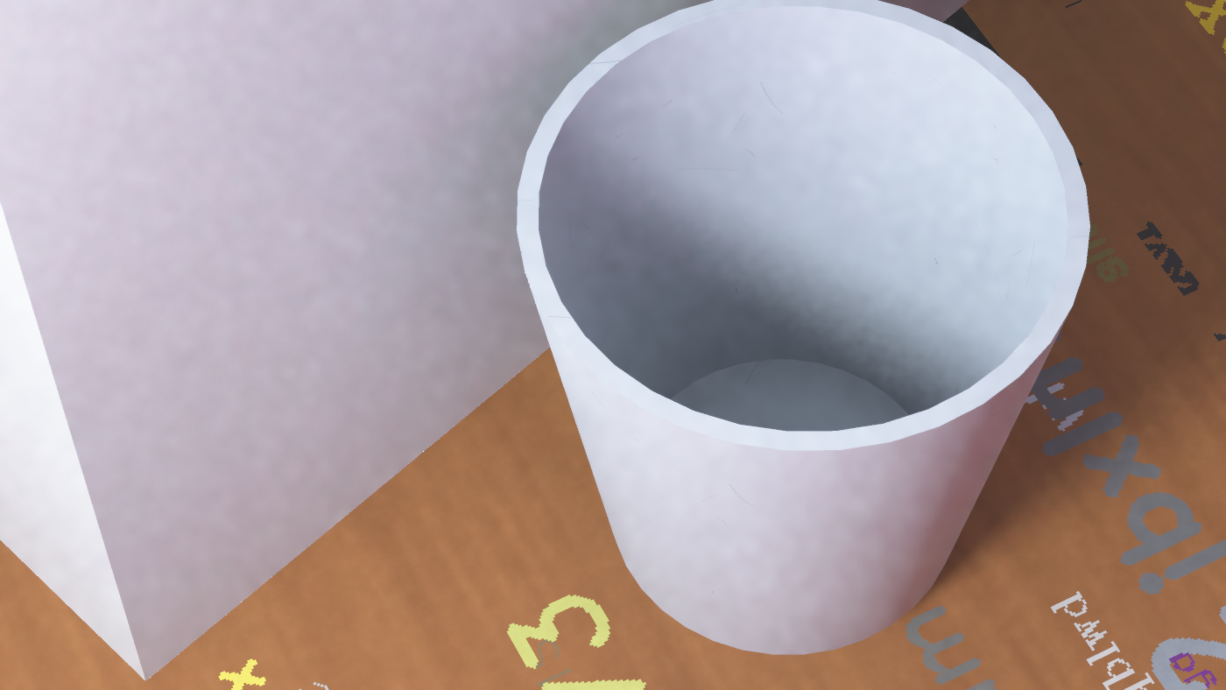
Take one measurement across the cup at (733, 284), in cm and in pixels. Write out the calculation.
Real size ≈ 7.7 cm
Edges: (520, 179), (1014, 423)
Apparent size = √((1014 − 520)² + (423 − 179)²) = 551 px
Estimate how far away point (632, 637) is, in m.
0.469
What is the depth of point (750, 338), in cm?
48.9
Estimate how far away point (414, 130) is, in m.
0.425
